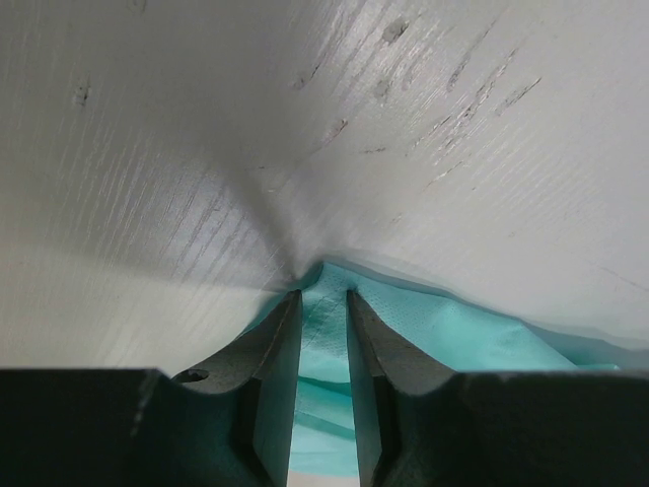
Operator: The spot at pixel <72, 336> closer than the spot at pixel <83, 153>? (Y/N)
Robot: N
Operator: Which has the larger distance to the camera, the spot at pixel <68, 171> or the spot at pixel <430, 336>?
Robot: the spot at pixel <430, 336>
Operator: Find the distance between the spot at pixel <208, 174> and the camera.
Robot: 11.2 centimetres
Operator: The spot at pixel <68, 171> is how far from the spot at pixel <83, 153>?
Robot: 0.8 centimetres
Operator: depth of the spot at pixel <11, 155>
Robot: 9.7 centimetres
Operator: how far is the spot at pixel <430, 336> from the spot at pixel <208, 174> in real life
Robot: 12.7 centimetres
Operator: What is the distance between the camera and the spot at pixel <320, 67>?
Robot: 9.5 centimetres
Operator: distance from the spot at pixel <72, 336> to the spot at pixel <320, 67>?
Robot: 14.5 centimetres
